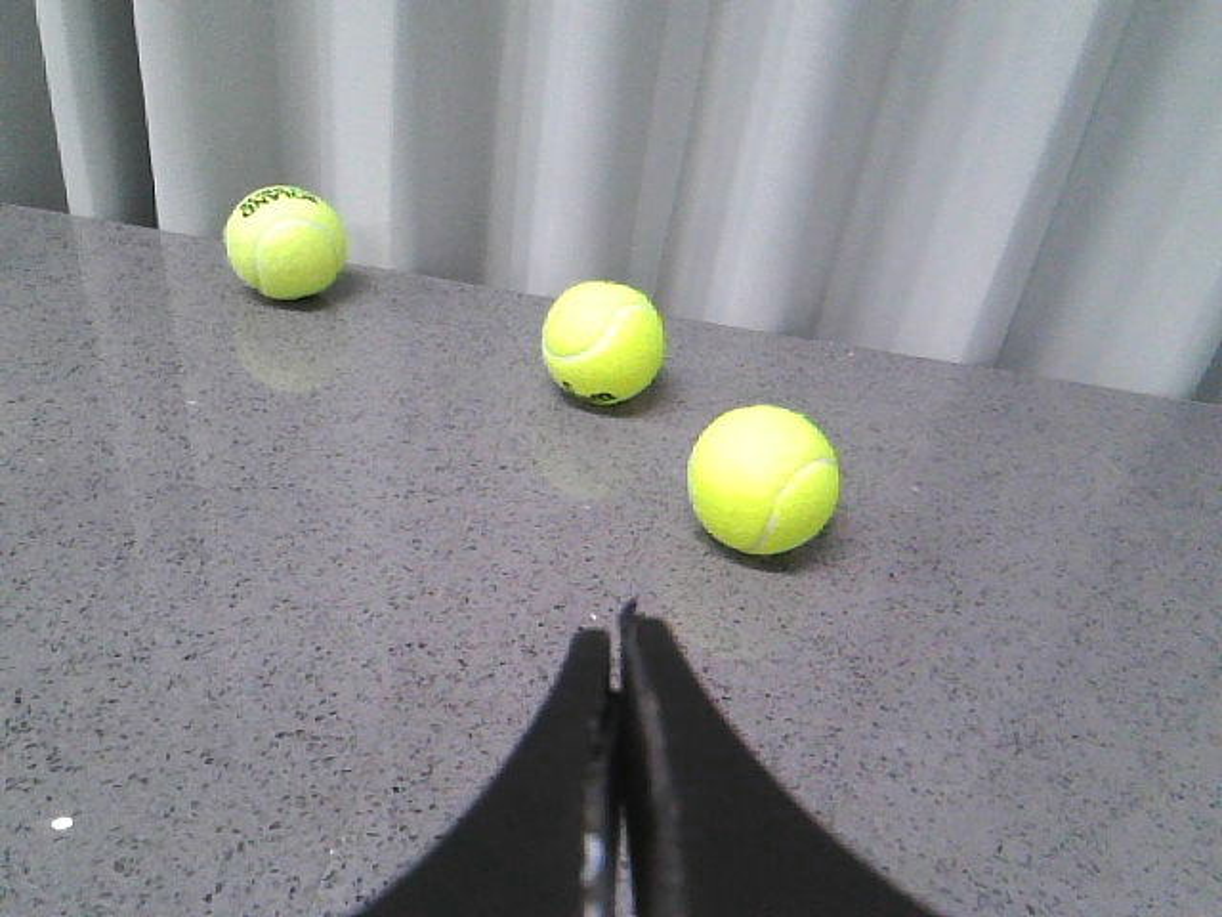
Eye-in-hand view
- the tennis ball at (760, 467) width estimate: 2.6 inches
